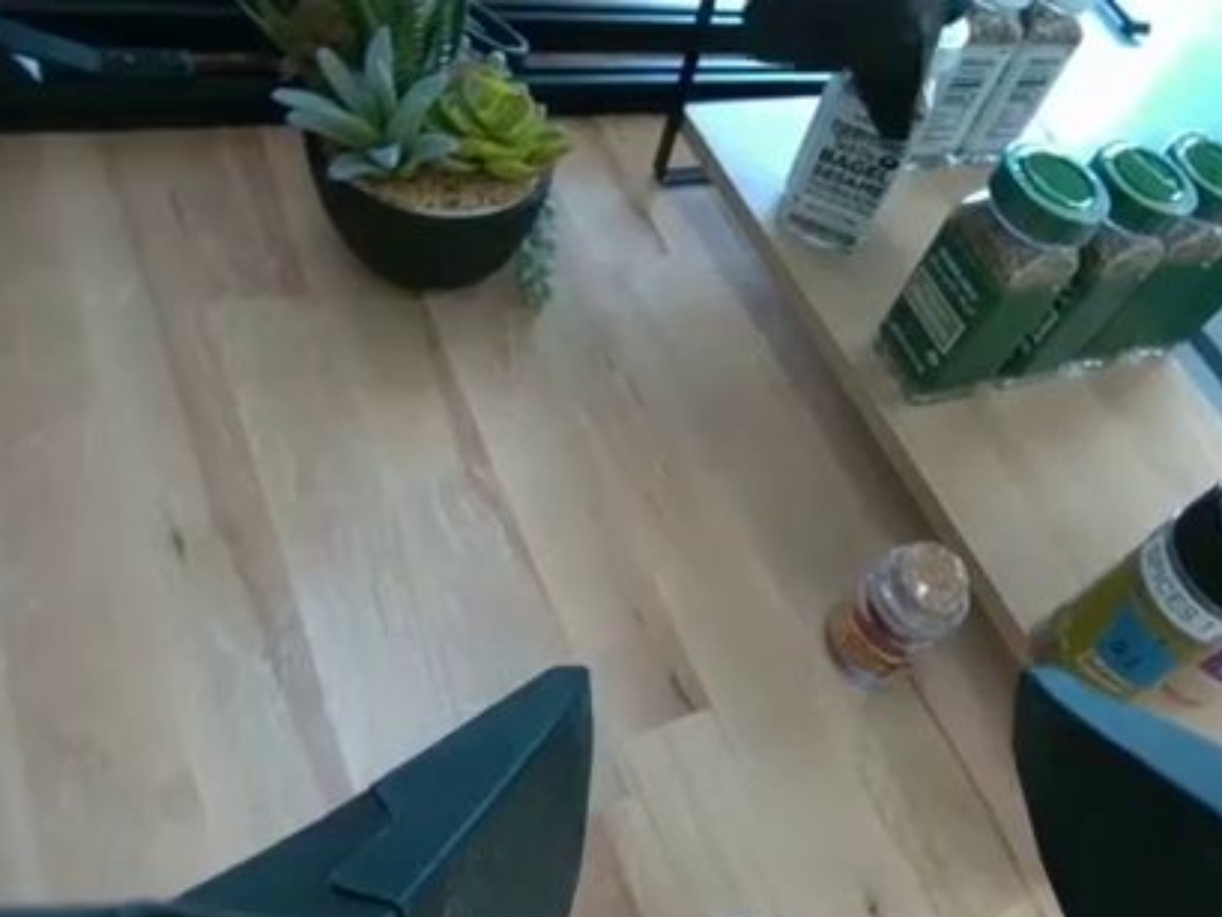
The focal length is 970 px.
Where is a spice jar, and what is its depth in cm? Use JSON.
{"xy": [909, 607], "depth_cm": 35.7}
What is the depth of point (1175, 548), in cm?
30.7
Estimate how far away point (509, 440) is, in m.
0.406
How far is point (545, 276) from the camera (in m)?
0.448
